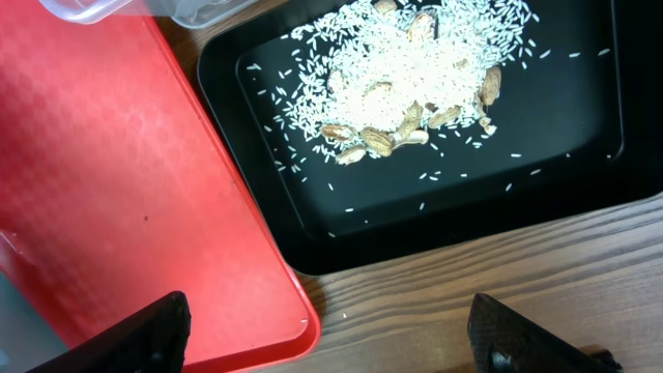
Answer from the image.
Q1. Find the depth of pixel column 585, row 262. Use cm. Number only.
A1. 27.2

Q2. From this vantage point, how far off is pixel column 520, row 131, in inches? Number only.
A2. 9.5

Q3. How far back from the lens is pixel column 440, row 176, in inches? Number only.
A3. 10.3

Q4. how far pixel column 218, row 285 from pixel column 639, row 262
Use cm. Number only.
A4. 36.5

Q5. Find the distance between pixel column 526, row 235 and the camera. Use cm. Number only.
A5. 27.0

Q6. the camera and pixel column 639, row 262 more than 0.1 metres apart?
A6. Yes

